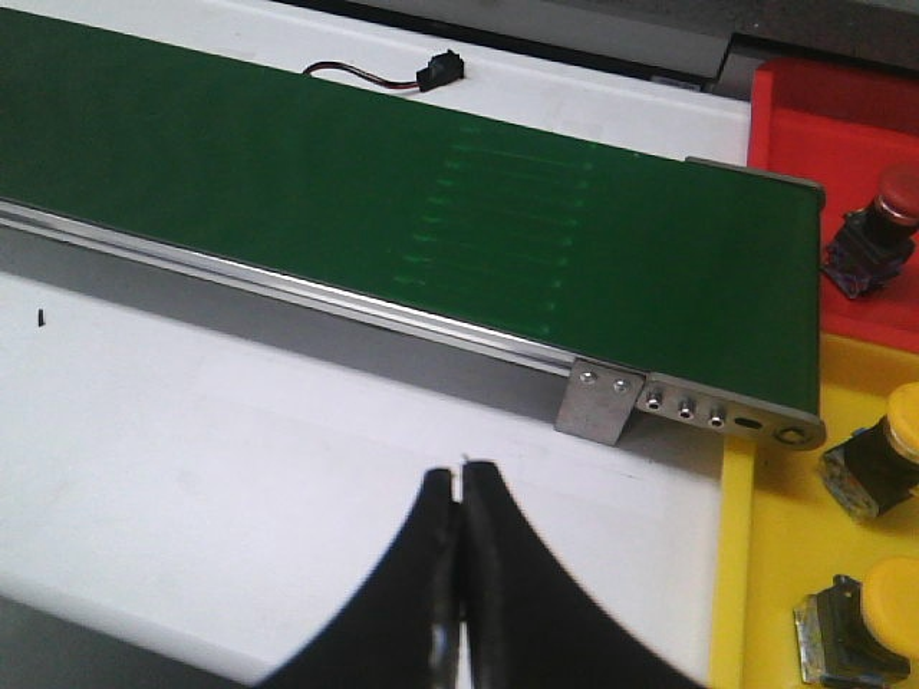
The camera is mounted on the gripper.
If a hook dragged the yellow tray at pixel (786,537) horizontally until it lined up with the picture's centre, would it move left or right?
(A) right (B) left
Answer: (B)
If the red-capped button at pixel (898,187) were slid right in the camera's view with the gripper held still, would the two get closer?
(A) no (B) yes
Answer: (A)
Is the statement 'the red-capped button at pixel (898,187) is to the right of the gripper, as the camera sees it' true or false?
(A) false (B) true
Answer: (B)
